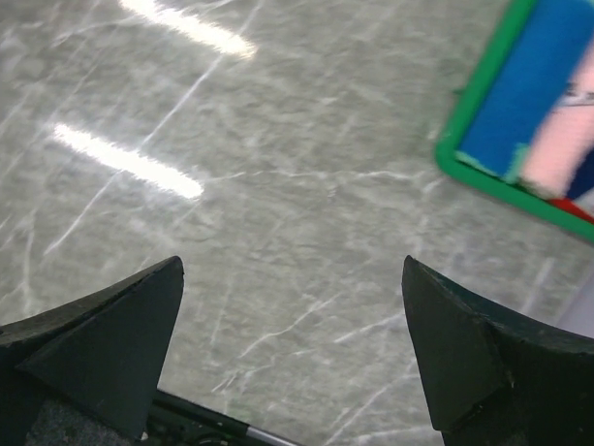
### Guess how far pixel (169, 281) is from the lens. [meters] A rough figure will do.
0.14 m

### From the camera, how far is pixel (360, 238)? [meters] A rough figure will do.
0.37 m

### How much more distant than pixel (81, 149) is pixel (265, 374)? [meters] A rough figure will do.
0.06 m

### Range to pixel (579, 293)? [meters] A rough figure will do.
0.39 m

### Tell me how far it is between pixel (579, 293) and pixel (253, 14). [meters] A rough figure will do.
0.43 m

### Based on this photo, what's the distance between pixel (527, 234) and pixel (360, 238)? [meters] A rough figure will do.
0.16 m

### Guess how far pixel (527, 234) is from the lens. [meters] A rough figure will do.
0.36 m

